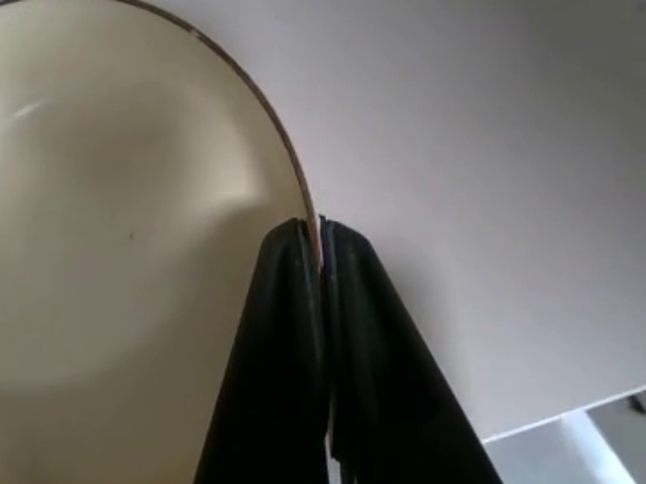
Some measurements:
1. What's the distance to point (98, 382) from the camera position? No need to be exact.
161 millimeters
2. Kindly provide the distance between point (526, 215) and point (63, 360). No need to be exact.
134 millimeters
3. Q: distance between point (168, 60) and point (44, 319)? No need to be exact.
82 millimeters
